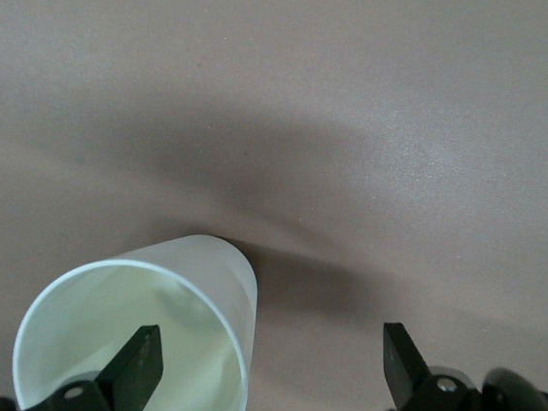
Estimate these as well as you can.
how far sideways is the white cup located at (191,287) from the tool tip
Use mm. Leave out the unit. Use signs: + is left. 21
